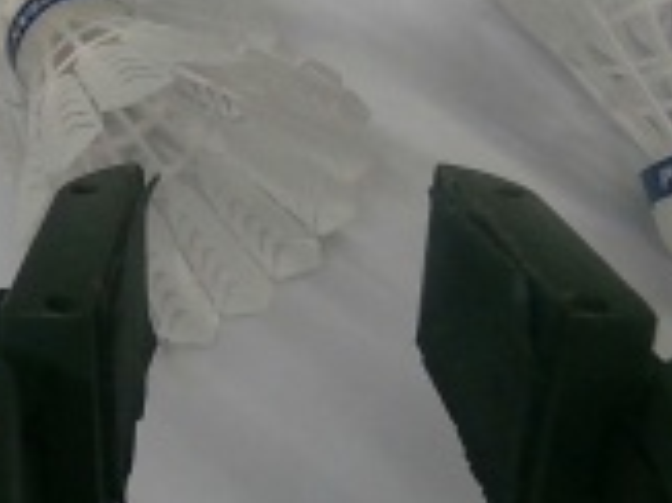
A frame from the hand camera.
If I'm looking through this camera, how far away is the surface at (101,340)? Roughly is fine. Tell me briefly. Somewhere near 8cm.
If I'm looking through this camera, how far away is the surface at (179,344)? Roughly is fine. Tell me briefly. Somewhere near 17cm.
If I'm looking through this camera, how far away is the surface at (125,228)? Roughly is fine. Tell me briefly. Somewhere near 9cm.
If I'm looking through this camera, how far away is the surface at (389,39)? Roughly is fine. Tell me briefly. Somewhere near 19cm.
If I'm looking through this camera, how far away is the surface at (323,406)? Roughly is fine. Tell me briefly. Somewhere near 16cm.
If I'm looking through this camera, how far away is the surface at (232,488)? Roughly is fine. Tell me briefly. Somewhere near 16cm.
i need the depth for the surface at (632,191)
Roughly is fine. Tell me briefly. 18cm, roughly.
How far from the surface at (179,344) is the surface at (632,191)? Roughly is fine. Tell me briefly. Best guess: 9cm.
